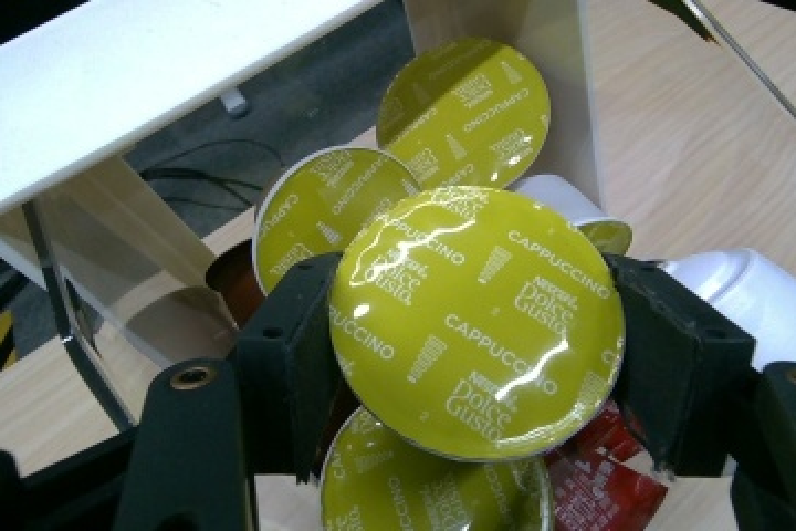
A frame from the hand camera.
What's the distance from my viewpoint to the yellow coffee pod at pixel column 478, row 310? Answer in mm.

82 millimeters, roughly.

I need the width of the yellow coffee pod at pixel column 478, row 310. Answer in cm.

Probably around 5.2 centimeters.

